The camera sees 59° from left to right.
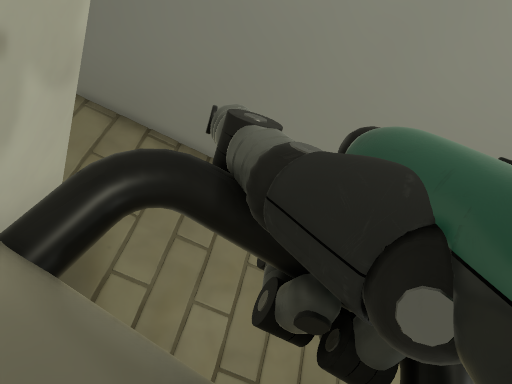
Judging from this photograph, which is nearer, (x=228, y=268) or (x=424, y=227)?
(x=424, y=227)

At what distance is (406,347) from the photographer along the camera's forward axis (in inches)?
3.68

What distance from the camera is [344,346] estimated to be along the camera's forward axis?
0.478ft

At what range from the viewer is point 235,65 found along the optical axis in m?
0.832

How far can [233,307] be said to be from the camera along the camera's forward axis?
0.779m

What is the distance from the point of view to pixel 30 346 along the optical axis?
0.100 meters

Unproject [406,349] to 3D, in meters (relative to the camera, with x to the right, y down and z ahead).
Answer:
(0.031, 0.033, 0.094)

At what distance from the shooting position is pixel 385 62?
771mm

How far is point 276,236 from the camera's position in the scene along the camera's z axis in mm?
131

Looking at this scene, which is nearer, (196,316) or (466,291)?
(466,291)

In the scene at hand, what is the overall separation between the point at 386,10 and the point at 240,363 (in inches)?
23.77

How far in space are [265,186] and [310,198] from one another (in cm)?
2.1

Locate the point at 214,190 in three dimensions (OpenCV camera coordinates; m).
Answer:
(-0.015, -0.001, 0.159)

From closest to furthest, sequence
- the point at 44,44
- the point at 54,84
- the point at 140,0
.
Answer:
the point at 44,44 → the point at 54,84 → the point at 140,0

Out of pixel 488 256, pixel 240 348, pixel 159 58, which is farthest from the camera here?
pixel 159 58

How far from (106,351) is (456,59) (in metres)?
0.774

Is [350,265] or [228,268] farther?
[228,268]

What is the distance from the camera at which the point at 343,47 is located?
0.768 meters

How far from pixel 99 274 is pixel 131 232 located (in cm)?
10.0

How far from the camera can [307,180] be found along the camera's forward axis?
0.397 feet

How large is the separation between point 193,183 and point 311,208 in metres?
0.058

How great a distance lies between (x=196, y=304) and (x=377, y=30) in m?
0.540

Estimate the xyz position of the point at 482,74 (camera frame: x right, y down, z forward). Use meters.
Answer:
(0.376, -0.195, 0.751)
